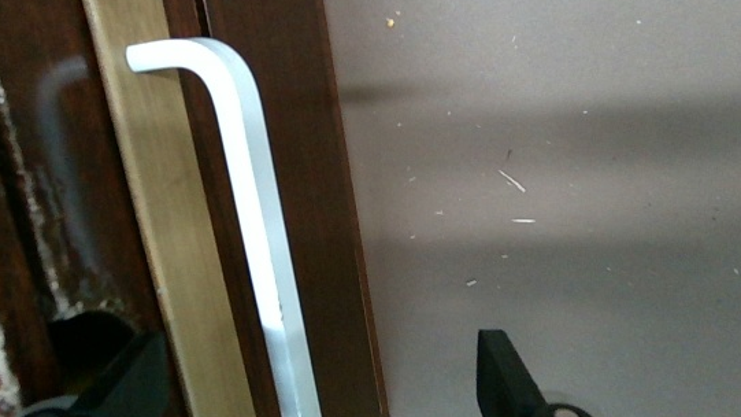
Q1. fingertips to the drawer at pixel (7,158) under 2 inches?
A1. No.

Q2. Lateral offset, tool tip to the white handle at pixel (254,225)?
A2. Something like 17 millimetres left.

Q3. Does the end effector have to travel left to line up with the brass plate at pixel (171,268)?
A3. Yes.

